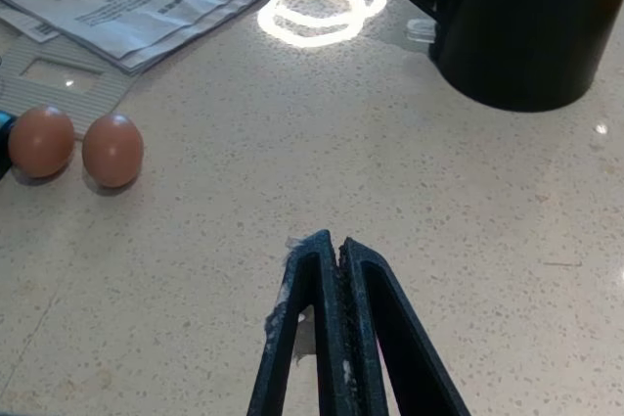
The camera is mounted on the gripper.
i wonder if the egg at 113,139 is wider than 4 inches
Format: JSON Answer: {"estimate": false}
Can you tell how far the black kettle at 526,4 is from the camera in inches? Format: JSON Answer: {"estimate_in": 17.9}
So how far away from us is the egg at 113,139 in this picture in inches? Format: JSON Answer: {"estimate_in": 17.9}
